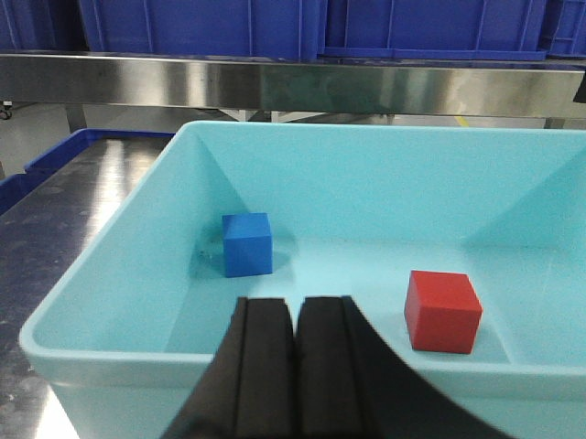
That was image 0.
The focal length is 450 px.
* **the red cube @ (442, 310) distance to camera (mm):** 255
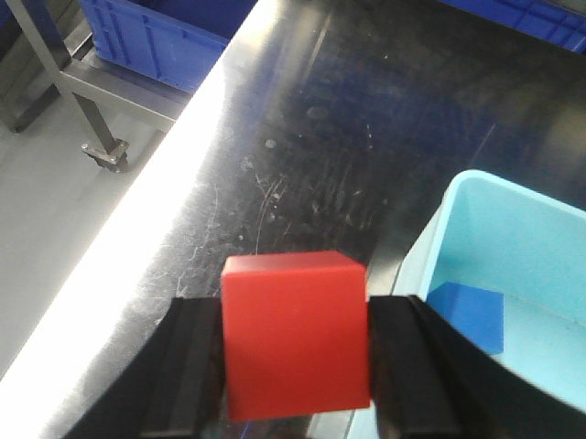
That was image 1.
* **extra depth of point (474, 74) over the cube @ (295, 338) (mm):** 261
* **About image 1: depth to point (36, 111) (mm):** 1138
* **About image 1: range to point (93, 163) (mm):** 1100
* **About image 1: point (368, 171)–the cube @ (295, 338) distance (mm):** 228
